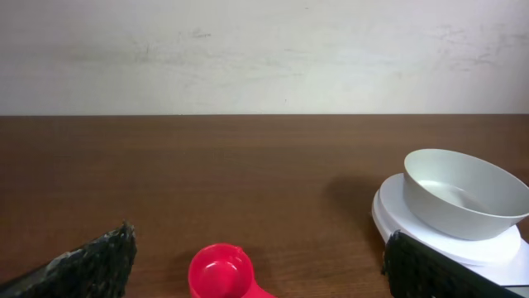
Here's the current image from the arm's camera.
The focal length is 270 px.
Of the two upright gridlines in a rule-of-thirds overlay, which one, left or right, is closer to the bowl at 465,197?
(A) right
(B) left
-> A
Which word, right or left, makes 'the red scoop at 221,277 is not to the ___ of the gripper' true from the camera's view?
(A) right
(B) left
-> A
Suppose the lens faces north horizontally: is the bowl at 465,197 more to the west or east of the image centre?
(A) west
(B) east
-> B
